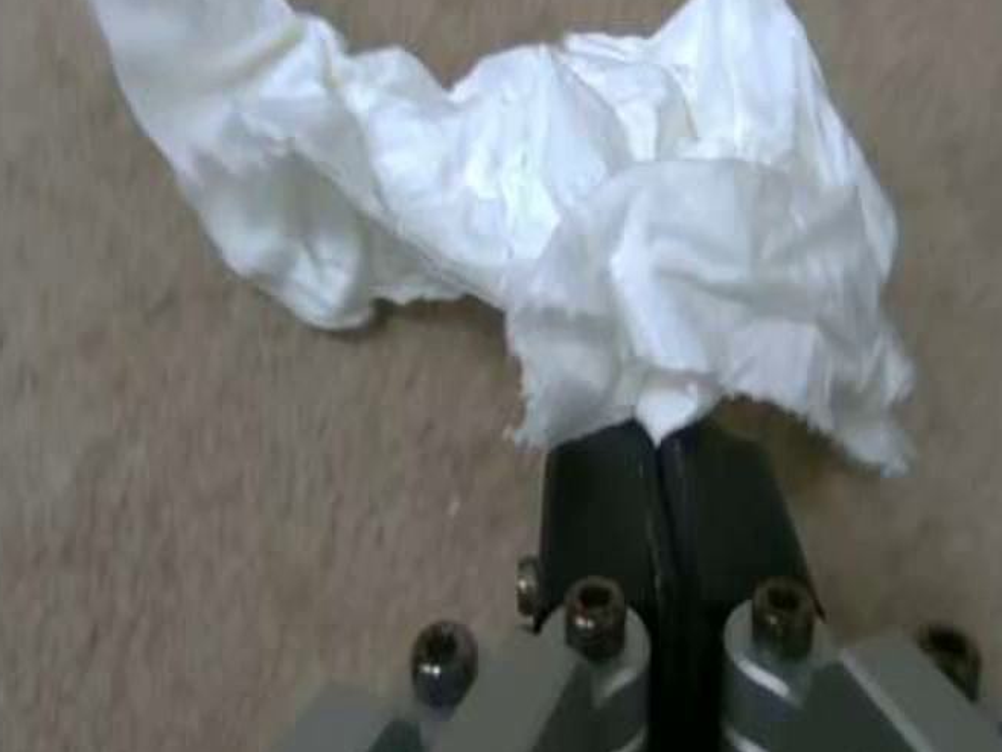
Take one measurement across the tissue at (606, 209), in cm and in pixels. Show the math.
Physical size ≈ 13.2 cm
Endpoints: (173, 166), (894, 238)
Size in pixels = √((894 - 173)² + (238 - 166)²) = 725 px
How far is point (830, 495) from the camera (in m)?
0.137
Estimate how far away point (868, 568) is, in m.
0.134
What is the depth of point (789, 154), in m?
0.130
